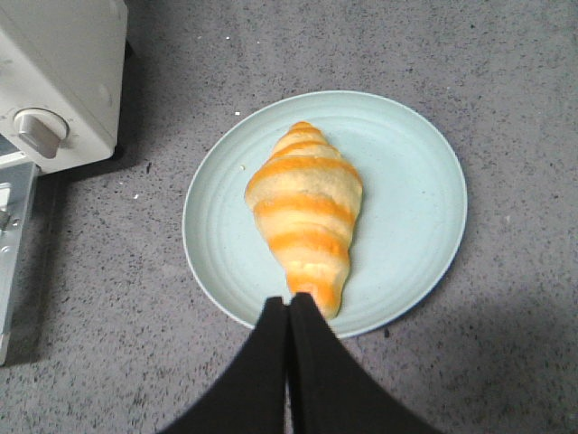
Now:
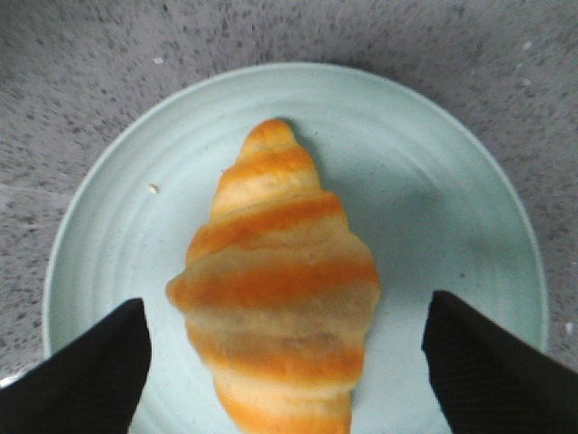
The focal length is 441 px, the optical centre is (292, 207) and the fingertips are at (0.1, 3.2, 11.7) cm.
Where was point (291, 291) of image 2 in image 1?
[302, 166]
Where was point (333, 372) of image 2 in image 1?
[327, 209]
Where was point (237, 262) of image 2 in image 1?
[276, 160]
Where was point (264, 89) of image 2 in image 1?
[299, 111]
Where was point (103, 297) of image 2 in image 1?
[213, 218]
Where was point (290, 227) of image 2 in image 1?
[304, 148]
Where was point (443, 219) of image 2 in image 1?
[409, 164]
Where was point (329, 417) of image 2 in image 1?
[326, 234]
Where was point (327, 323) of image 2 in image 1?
[322, 184]
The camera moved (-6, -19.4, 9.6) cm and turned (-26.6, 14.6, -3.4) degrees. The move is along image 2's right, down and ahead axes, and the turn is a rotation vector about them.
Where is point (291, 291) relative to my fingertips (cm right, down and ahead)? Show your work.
Match in image 1: (302, 166)
Lens distortion: small
Without the rotation = (302, 166) rotated by (26.6, -14.6, 3.4) degrees = (187, -77)
Shift in y = -77 - 291 = -368 px
Pixels from centre = -77 - 207 = -284 px
Depth = (focal length * move down - pixels from centre * move ahead) / shift = (441 * (-19.4) - (-284) * 9.6) / (-368) = (-8555.4 - (-2726.4)) / (-368) = -5829 / (-368) = 15.8 cm
Right of the camera = (x - centre x) * depth / focal length = (291 - 292) * 15.8 / 441 = 0.0 cm
Down from the camera = (y - centre y) * depth / focal length = (291 - 207) * 15.8 / 441 = 3.0 cm
Offset = (right, down, depth) - fingertips = (0.0, 3.0, 15.8) - (0.1, 3.2, 11.7) = (-0.1, -0.2, 4.1) cm
Would the fingertips close on that exact spot? no
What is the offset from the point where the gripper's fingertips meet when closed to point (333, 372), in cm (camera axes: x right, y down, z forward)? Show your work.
Match in image 1: (327, 209)
Lens distortion: small
Without the rotation = (327, 209) rotated by (26.6, -14.6, 3.4) degrees = (216, -15)
Shift in y = -15 - 372 = -387 px
Pixels from centre = -15 - 207 = -222 px
Depth = (focal length * move down - pixels from centre * move ahead) / shift = (441 * (-19.4) - (-222) * 9.6) / (-387) = (-8555.4 - (-2131.2)) / (-387) = -6424.2 / (-387) = 16.6 cm
Right of the camera = (x - centre x) * depth / focal length = (333 - 292) * 16.6 / 441 = 1.5 cm
Down from the camera = (y - centre y) * depth / focal length = (372 - 207) * 16.6 / 441 = 6.2 cm
Offset = (right, down, depth) - fingertips = (1.5, 6.2, 16.6) - (0.1, 3.2, 11.7) = (1.4, 3.0, 4.9) cm
Would the fingertips close on that exact spot? no
